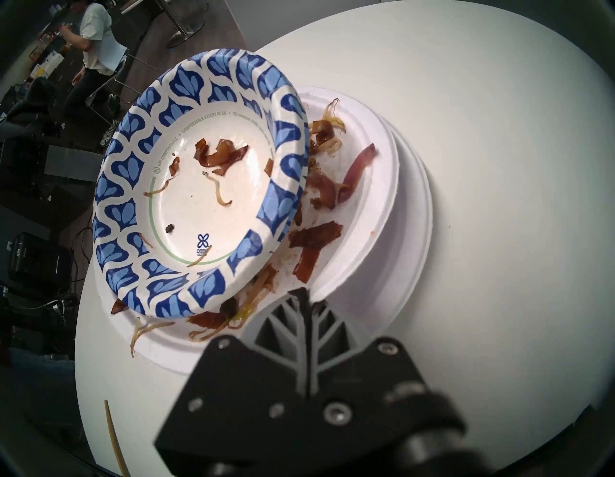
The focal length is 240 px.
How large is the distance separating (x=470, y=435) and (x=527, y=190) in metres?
0.176

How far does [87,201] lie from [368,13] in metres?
2.439

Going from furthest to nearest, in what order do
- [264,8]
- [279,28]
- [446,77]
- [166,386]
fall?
[279,28]
[264,8]
[446,77]
[166,386]

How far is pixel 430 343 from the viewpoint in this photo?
0.455 feet

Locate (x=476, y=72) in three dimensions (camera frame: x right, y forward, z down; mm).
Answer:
(176, 198, -164)

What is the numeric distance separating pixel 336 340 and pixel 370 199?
0.243 feet

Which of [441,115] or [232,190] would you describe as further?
[441,115]

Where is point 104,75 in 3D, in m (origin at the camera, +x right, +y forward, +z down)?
(-1.737, 1.580, -1.364)

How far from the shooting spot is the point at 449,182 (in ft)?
0.561

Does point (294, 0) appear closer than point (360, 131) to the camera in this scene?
No

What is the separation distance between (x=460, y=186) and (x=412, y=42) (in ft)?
0.658

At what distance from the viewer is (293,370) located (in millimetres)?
62

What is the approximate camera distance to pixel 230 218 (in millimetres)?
166

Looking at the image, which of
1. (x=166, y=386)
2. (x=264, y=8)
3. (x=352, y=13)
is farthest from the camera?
(x=264, y=8)

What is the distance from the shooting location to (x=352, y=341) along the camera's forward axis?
0.253ft

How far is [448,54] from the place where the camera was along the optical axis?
8.50 inches

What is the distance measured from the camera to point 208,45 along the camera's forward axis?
6.831 ft

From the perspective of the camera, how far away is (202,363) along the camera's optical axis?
64mm

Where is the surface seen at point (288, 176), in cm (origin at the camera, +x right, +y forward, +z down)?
(-0.7, 10.6, -2.6)

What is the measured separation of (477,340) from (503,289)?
38 millimetres

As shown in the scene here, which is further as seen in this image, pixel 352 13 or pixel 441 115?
pixel 352 13

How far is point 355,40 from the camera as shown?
10.45 inches

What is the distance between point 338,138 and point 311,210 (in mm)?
52
